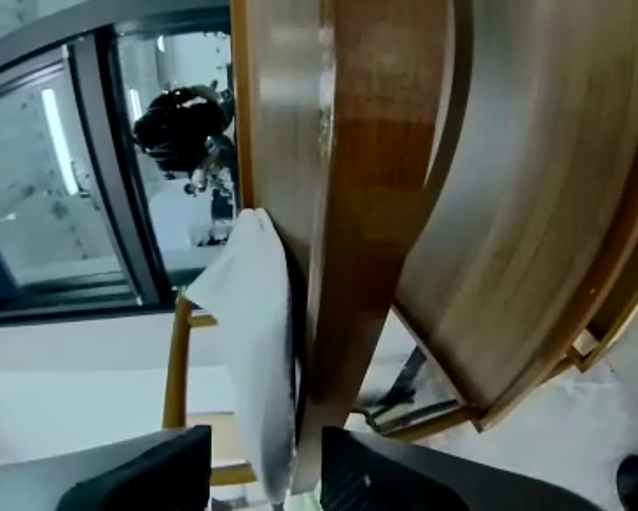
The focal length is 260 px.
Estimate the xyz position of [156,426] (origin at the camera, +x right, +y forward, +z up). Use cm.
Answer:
(-68.2, 85.1, -72.9)

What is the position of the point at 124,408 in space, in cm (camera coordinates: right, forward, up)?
(-73.0, 73.1, -57.6)

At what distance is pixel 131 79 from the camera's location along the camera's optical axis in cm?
61.8

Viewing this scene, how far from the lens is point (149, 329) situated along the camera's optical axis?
0.771 meters

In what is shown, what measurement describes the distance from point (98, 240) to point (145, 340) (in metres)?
0.420

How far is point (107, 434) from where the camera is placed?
2.706ft

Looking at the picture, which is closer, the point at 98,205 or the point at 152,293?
the point at 98,205

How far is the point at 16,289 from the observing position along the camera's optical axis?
71.9 centimetres

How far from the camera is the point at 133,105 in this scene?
64.3 centimetres

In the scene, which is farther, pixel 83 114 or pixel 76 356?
pixel 76 356

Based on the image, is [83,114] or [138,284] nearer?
[83,114]

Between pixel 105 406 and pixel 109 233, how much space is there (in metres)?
0.680

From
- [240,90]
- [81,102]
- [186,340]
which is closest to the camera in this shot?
[240,90]

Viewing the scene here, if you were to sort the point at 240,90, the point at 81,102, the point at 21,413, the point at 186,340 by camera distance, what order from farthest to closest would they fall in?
1. the point at 21,413
2. the point at 81,102
3. the point at 186,340
4. the point at 240,90

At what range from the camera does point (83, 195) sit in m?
0.636

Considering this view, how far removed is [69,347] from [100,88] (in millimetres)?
840

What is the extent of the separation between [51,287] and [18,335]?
0.823 ft

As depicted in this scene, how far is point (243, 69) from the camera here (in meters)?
0.249

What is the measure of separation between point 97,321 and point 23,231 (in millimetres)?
472

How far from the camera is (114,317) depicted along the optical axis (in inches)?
30.80

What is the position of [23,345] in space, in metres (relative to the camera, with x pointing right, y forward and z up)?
(-1.100, 0.579, -0.297)

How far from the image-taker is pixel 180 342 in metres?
0.315

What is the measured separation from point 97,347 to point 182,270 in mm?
471
